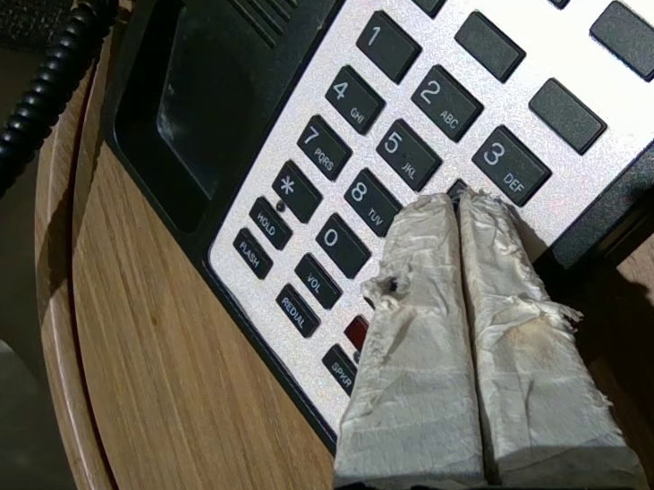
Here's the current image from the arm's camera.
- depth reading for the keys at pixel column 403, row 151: 13 centimeters
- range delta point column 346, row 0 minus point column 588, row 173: 3 centimeters
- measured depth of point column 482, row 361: 8 centimeters
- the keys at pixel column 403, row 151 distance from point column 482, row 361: 6 centimeters
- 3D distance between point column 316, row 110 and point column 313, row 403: 8 centimeters
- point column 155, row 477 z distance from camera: 26 centimeters
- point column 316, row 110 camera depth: 15 centimeters
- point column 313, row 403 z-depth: 17 centimeters
